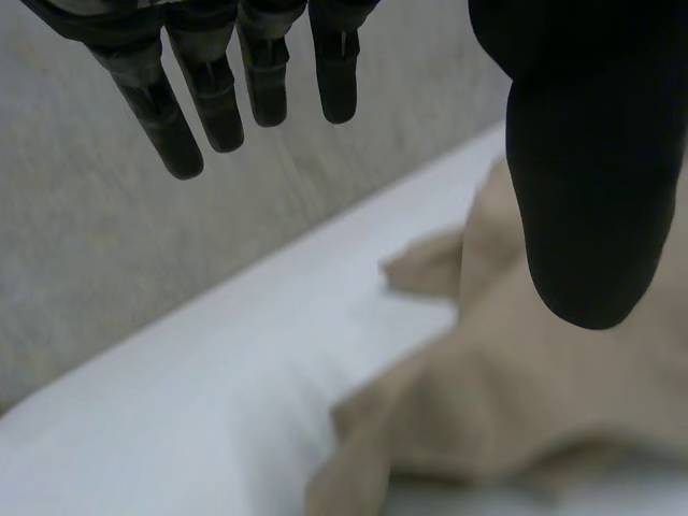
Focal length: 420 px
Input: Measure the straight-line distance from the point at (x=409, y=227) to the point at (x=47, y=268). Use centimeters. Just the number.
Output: 51.9
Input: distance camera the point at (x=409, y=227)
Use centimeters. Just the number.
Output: 60.8
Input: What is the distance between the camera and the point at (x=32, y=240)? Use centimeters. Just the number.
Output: 58.2
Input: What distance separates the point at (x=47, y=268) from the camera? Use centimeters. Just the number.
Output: 59.6
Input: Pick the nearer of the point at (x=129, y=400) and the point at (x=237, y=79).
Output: point at (x=129, y=400)
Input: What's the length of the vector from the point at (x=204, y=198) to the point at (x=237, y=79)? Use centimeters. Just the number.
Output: 19.0
